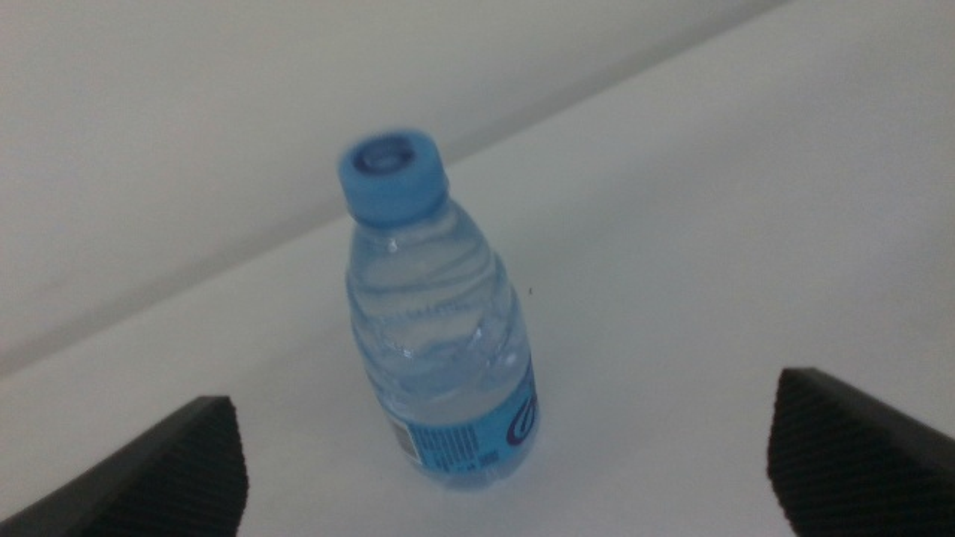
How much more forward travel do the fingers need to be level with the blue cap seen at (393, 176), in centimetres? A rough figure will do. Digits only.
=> 8
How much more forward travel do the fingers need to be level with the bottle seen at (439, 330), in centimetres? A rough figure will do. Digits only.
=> 9
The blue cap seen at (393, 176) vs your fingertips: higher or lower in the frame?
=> Higher.
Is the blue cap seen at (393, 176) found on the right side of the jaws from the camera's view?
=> Nope.
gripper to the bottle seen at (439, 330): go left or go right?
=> left
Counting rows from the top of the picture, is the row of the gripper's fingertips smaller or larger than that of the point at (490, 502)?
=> Smaller.
